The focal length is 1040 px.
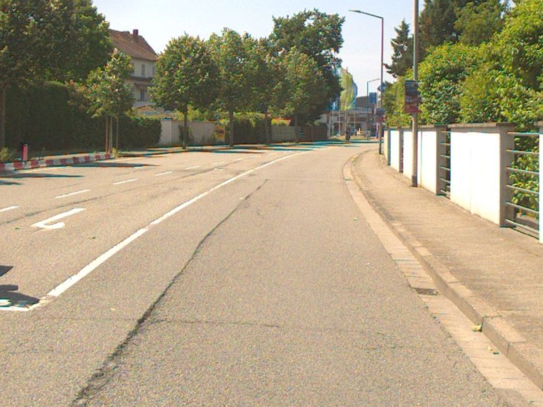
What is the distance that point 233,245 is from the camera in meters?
14.1

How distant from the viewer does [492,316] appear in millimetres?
8744

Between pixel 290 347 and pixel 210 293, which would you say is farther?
pixel 210 293

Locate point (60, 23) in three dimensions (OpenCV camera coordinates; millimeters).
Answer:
(-8669, -7039, 42070)

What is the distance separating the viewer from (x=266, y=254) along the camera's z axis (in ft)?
42.9

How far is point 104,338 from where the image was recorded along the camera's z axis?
792 centimetres

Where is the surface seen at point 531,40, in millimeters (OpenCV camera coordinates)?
(4069, -2431, 16054)

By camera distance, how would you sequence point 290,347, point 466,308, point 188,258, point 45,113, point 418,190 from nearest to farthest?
point 290,347 < point 466,308 < point 188,258 < point 418,190 < point 45,113

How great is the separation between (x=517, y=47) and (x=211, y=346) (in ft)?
32.9

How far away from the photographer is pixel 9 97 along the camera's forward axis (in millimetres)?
51578

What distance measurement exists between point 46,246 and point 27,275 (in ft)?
8.19

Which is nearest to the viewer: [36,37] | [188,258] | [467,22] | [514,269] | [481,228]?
[514,269]

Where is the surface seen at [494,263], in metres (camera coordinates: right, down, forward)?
(2.55, 0.65, 11.92)

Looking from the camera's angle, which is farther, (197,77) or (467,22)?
(467,22)

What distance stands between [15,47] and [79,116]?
16.5m

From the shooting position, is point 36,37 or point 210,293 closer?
point 210,293

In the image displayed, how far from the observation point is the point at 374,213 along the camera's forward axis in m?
20.5

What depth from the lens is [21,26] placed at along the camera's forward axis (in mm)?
43530

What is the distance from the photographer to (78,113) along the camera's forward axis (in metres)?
60.7

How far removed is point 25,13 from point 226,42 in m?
33.4

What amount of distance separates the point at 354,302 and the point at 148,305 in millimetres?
1951

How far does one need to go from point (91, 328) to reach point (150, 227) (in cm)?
807

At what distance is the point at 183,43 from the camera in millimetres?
67419
